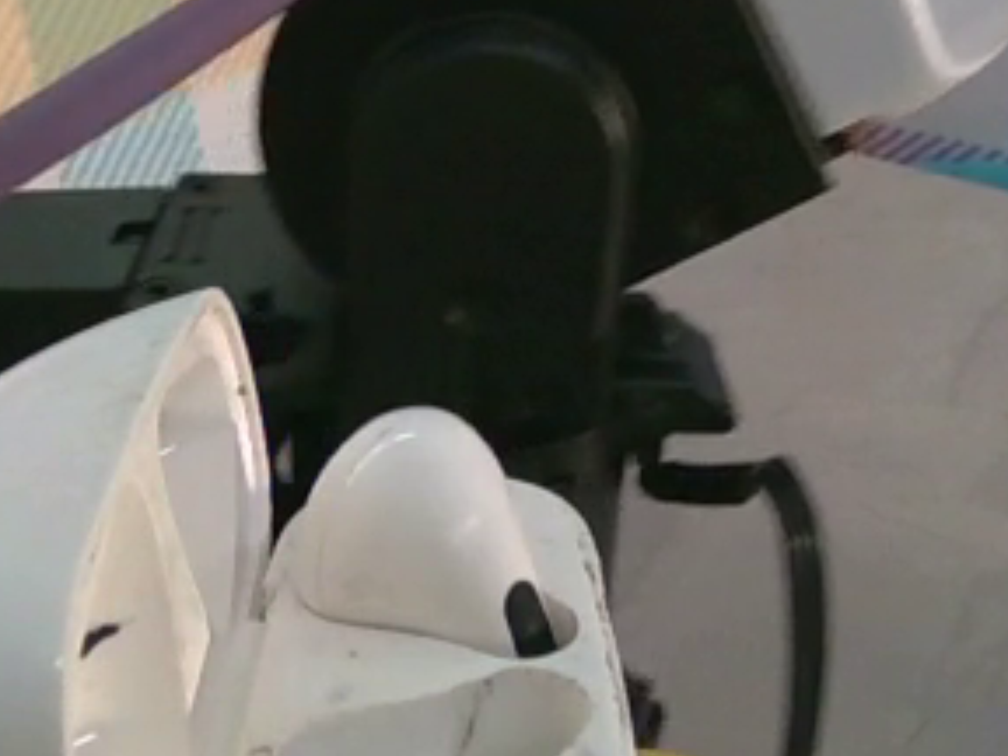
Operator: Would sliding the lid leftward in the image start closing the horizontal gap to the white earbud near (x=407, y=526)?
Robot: no
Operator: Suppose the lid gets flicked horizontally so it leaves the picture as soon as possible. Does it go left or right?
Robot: left
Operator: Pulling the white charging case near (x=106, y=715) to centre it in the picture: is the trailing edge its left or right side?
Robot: left
